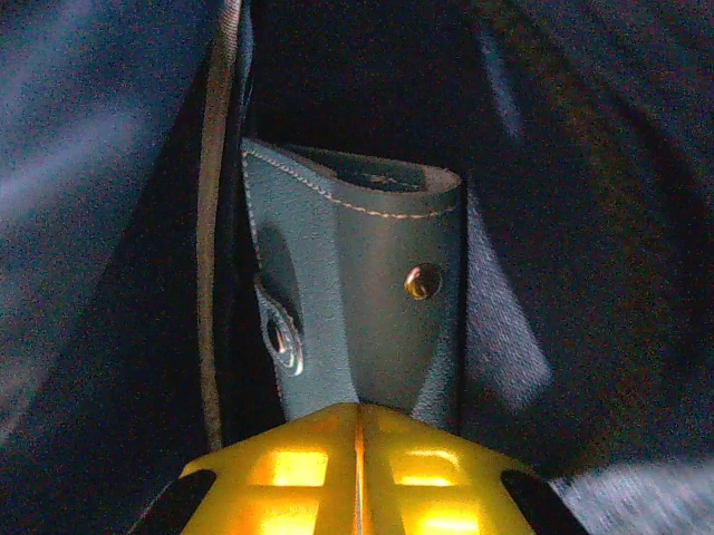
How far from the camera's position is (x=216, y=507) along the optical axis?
0.183ft

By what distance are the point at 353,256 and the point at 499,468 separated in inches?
1.77

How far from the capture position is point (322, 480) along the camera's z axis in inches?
2.54

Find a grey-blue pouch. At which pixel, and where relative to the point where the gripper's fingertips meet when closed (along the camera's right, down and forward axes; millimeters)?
(367, 289), offset (1, -29, -5)

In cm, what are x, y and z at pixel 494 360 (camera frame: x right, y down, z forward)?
(3.2, 2.1, 9.9)

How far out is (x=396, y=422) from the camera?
80mm

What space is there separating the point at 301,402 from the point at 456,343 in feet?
0.150

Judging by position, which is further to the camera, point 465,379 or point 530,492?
point 465,379

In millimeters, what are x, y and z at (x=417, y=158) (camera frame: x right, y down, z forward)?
(15, -26, 103)

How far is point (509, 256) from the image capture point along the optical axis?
0.090m

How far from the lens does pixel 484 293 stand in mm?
96

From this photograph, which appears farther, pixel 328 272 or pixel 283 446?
pixel 328 272

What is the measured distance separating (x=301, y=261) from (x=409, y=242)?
29mm

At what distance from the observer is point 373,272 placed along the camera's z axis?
3.43 inches

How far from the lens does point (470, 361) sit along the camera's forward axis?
0.104m

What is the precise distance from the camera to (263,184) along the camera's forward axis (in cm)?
10.9

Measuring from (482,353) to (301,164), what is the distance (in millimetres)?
59

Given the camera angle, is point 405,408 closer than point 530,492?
No
